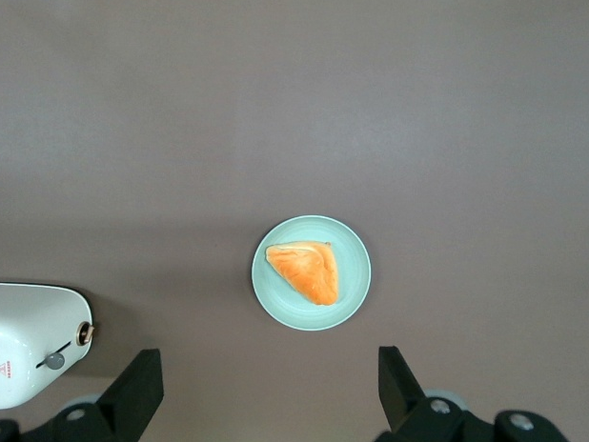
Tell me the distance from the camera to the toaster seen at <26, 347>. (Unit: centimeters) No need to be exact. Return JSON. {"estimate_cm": 49}
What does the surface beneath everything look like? It is a plain, smooth grey-brown surface.
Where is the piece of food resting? It is resting on a round, light turquoise plate.
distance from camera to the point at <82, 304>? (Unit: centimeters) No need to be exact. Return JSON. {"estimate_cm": 62}
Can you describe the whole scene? A light turquoise round plate holding a golden-brown, roughly triangular piece of pastry sits on a plain grey-brown surface. Part of a white appliance with a grey knob shows at the left edge. Two black gripper fingers reach in from the bottom.
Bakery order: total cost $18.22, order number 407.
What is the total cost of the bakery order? The total cost is $18.22.
